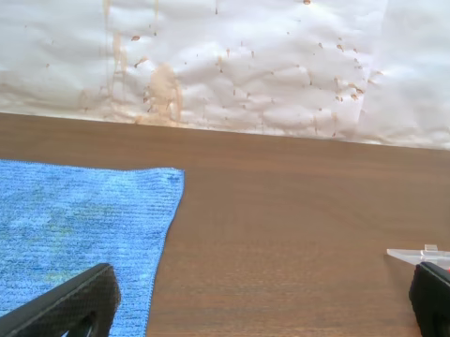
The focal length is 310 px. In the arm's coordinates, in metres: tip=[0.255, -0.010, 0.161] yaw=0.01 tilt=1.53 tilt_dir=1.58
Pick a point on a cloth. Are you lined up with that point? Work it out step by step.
Cloth: at (49, 235)
Going straight down, the gripper lands: below the image
Offset right in the image ≈ -0.210 m
Offset up in the image ≈ 0.162 m
Image right, in the arm's axes = (cos(yaw), sin(yaw)) = (cos(0.01), sin(0.01)) = (1.000, 0.010)
Image up, in the arm's axes = (-sin(yaw), cos(yaw)) = (-0.010, 1.000)
Move = offset right · image right + offset up · image up = -0.210 · (1.000, 0.010) + 0.162 · (-0.010, 1.000) = (-0.212, 0.160) m
Goal = tip + move = (0.255, -0.010) + (-0.212, 0.160) = (0.043, 0.150) m
Length of the move = √((-0.212)² + 0.160²) = 0.266 m
Lined up (within 0.02 m)? 0.266 ≥ 0.02, so no
